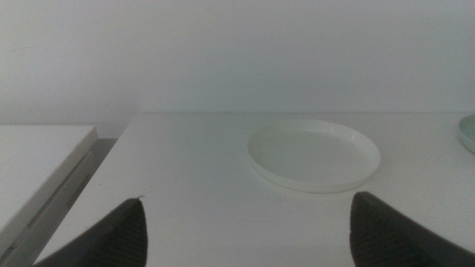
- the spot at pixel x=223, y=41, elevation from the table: 13.1 centimetres
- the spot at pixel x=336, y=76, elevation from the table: 6.6 centimetres
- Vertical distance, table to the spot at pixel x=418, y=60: 9.5 centimetres
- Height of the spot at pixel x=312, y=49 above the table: 11.7 centimetres
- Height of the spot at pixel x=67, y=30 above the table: 15.1 centimetres
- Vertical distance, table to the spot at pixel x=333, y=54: 10.7 centimetres
